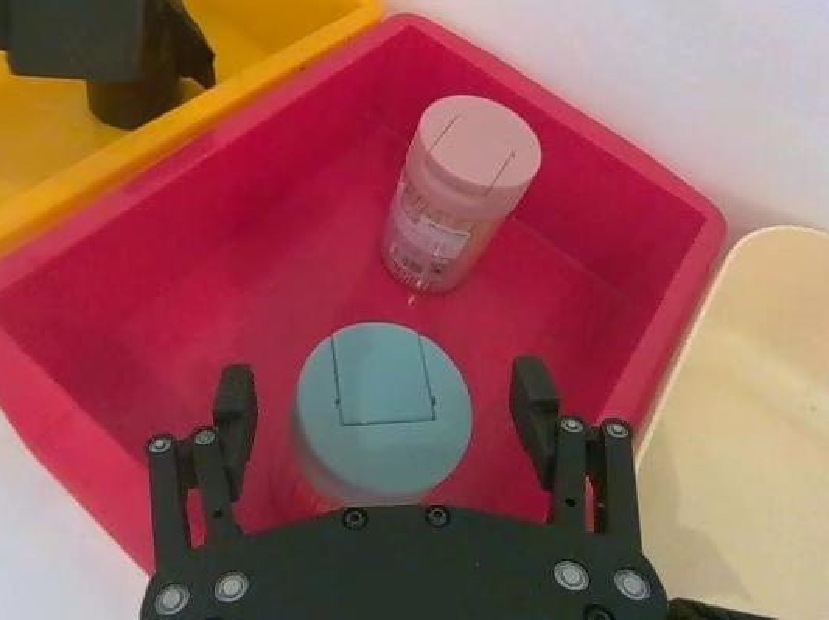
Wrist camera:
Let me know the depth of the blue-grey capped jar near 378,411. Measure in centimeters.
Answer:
16.3
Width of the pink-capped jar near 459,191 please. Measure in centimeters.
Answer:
4.5
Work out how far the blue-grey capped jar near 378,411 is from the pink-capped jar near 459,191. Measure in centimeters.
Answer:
9.6
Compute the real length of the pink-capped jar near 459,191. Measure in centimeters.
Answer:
8.8
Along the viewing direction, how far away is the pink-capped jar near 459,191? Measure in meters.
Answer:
0.227
